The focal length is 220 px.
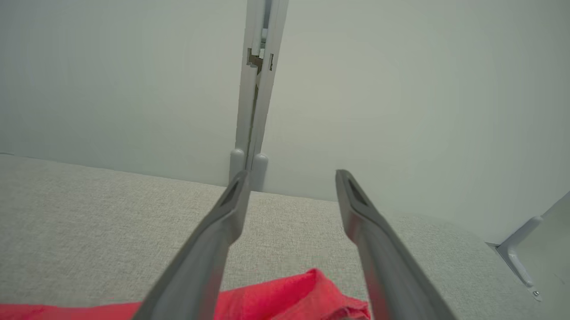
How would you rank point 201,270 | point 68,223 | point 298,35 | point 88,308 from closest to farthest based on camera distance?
point 201,270 → point 88,308 → point 68,223 → point 298,35

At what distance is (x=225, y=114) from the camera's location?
56.6 cm

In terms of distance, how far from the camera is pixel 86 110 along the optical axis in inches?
22.10

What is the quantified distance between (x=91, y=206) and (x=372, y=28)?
558mm

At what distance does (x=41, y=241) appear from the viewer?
0.637 ft

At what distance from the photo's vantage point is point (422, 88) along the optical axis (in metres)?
0.51

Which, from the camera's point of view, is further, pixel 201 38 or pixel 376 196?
pixel 376 196

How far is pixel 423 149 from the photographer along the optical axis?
594 millimetres

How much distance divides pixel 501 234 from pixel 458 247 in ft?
2.28

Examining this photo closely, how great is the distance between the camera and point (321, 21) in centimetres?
44.5

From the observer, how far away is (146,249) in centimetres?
21.4

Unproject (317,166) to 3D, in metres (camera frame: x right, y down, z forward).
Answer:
(0.096, 0.021, 0.644)

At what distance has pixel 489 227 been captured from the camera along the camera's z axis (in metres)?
0.75

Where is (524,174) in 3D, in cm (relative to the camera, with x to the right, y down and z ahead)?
(70.9, 4.1, 61.8)

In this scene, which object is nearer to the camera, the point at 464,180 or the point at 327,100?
the point at 327,100

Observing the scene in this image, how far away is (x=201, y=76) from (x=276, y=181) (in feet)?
1.17

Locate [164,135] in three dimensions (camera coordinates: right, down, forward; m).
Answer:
(-0.335, -0.067, 0.602)

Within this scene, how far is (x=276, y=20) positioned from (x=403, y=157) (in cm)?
47.8

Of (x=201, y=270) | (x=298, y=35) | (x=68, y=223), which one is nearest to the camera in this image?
(x=201, y=270)

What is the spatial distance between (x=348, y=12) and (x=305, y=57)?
11.8cm

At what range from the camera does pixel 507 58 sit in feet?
1.50

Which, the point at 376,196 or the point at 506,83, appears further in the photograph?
the point at 376,196

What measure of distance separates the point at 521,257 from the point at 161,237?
1.15 m
